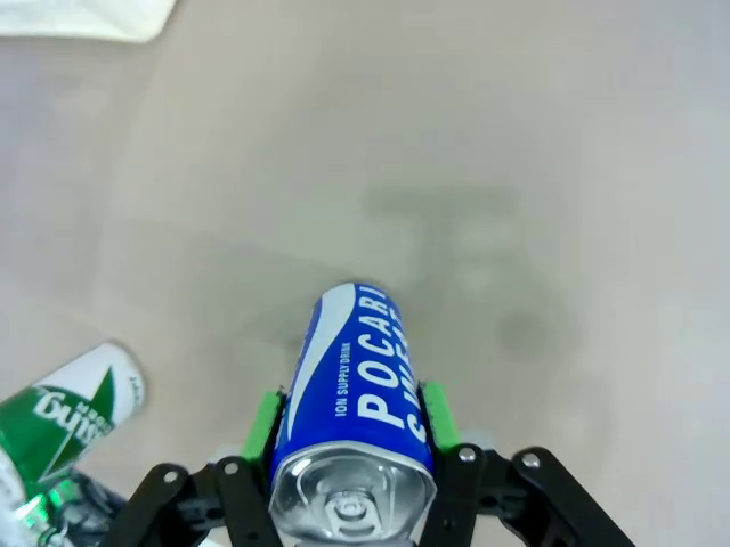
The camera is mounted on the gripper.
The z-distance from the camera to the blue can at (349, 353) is 14.3 cm.
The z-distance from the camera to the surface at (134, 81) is 22.5 cm.
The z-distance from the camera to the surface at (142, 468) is 26.1 cm.
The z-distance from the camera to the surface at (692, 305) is 22.9 cm.
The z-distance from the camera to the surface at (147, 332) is 24.6 cm.
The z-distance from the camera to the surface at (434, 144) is 22.4 cm.
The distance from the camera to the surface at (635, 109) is 21.4 cm.
